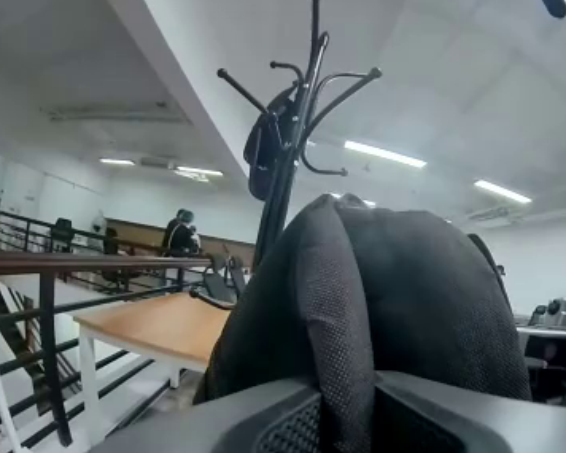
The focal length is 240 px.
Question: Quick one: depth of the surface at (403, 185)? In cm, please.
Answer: The camera is 469.2 centimetres from the surface at (403, 185).

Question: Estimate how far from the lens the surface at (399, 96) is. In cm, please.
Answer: Roughly 270.9 centimetres from the viewpoint.

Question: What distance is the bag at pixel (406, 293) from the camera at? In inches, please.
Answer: Roughly 4.2 inches from the viewpoint.

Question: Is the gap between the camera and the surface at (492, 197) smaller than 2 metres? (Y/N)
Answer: N

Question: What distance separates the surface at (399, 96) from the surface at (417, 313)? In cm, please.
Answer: Approximately 344.1 centimetres.

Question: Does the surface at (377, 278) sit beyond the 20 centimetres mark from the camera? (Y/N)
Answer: N

